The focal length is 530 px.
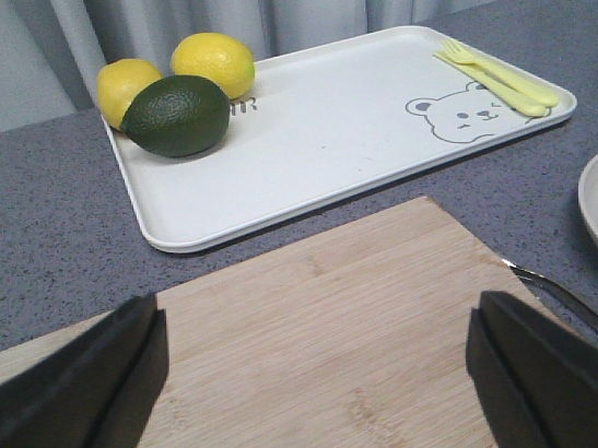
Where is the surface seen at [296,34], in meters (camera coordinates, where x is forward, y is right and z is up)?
(0.643, -0.003, 0.230)

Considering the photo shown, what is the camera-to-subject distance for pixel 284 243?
0.365m

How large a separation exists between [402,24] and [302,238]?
0.435 meters

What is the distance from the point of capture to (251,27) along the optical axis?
0.597 meters

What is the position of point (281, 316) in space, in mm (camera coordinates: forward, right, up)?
(294, -9, -50)

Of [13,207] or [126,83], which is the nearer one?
[13,207]

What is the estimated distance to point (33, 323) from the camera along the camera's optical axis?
330 millimetres

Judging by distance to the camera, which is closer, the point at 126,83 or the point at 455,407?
the point at 455,407

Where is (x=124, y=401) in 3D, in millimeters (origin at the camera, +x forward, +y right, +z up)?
(94, -30, -30)

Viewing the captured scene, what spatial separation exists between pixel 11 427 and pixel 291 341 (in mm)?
219

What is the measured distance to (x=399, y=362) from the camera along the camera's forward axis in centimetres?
26.3

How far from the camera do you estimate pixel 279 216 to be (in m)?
0.371

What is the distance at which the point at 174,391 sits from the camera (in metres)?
0.263

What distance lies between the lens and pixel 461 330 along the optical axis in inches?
10.75

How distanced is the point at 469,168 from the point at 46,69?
16.29 inches

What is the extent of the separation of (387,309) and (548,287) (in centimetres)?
9.6

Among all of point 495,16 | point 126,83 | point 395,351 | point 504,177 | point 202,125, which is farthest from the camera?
point 495,16

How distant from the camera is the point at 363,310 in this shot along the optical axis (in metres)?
0.291

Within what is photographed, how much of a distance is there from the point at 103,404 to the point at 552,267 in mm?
298

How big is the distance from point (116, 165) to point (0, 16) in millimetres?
176

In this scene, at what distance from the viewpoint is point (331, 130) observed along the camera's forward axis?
474mm

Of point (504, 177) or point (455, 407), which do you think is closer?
point (455, 407)

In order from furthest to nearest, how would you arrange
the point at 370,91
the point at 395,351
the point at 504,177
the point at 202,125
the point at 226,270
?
the point at 370,91, the point at 202,125, the point at 504,177, the point at 226,270, the point at 395,351
